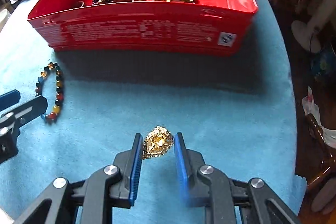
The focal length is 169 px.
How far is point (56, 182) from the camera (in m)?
0.061
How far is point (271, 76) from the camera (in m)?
0.159
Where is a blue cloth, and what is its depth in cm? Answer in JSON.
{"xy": [227, 110], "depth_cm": 15.3}
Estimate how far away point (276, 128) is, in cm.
14.1
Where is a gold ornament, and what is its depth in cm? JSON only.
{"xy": [158, 144], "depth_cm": 12.0}
